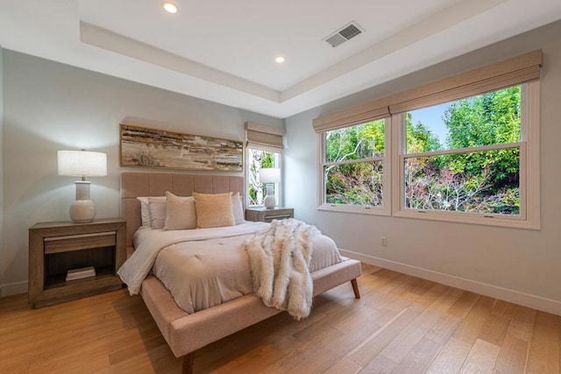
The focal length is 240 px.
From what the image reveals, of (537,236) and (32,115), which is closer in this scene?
(537,236)

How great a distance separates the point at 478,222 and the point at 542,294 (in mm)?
747

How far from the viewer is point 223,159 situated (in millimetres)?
3898

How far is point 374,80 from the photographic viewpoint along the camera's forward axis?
3121 mm

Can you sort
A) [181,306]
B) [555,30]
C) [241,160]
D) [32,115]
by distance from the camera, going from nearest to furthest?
[181,306] < [555,30] < [32,115] < [241,160]

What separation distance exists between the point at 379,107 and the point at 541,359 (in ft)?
9.06

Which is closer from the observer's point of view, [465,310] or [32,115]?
[465,310]

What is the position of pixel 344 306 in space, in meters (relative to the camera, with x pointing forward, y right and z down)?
(2.22, 0.60, 1.11)

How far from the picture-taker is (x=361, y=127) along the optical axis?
358cm

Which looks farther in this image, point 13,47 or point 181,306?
point 13,47

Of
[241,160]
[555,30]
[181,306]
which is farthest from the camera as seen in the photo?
[241,160]

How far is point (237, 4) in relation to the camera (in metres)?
2.05

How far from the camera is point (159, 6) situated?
2.04m

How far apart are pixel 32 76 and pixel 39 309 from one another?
237 centimetres

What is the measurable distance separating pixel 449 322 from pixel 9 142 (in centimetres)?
446

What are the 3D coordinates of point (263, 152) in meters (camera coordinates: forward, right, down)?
(4.60, -0.33, -0.66)

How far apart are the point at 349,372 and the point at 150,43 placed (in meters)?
3.40

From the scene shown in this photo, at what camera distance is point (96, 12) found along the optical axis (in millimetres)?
2115

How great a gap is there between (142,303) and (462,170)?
11.8 feet

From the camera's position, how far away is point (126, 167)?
3.09 metres

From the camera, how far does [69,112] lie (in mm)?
2734

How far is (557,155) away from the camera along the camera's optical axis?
81.4 inches

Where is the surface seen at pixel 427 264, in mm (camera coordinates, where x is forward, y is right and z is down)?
(2838, 1739, 924)
